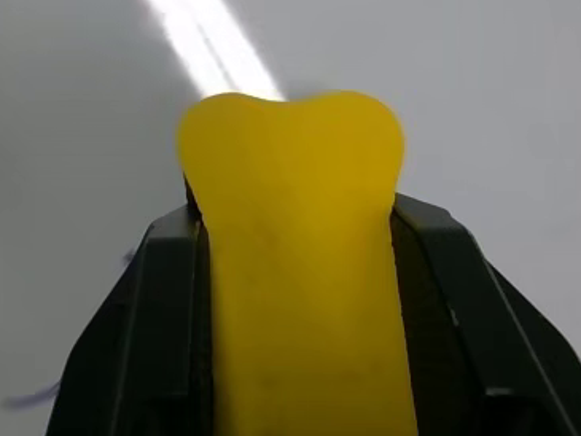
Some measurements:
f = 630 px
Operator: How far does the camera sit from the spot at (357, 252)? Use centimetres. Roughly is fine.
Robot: I'd estimate 9 cm.
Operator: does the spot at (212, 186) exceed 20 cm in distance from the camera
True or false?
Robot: False
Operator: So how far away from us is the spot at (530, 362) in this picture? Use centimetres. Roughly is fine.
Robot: Looks like 7 cm.
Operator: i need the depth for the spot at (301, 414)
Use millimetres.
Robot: It's roughly 78 mm from the lens.
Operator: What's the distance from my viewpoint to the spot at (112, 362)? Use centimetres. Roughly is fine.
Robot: I'd estimate 7 cm.
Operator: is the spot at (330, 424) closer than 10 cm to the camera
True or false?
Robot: True
